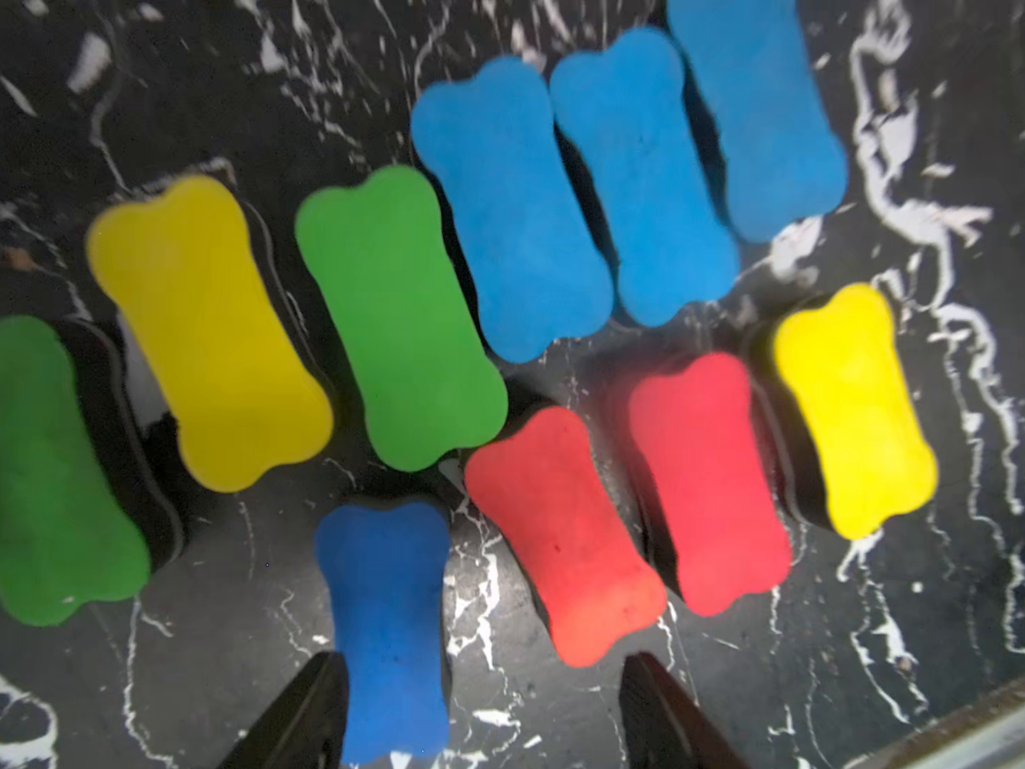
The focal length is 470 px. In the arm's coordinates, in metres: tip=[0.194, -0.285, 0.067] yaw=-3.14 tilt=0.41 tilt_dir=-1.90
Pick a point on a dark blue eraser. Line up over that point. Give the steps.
Dark blue eraser: at (386, 627)
Where the gripper would land: (462, 562)
Offset right in the picture ≈ -0.023 m
Offset up in the picture ≈ -0.008 m
Picture right, in the arm's axes = (cos(yaw), sin(yaw)) = (cos(-3.14), sin(-3.14)) = (-1.000, -0.002)
Picture up, in the arm's axes = (-sin(yaw), cos(yaw)) = (0.002, -1.000)
Move = offset right × picture right + offset up × picture up = -0.023 × (-1.000, -0.002) + (-0.008) × (0.002, -1.000) = (0.023, 0.008) m
Goal = tip + move = (0.194, -0.285) + (0.023, 0.008) = (0.217, -0.277) m
Distance to move = √(0.023² + 0.008²) = 0.024 m
Lined up already (within 0.02 m)? 0.024 ≥ 0.02, so no
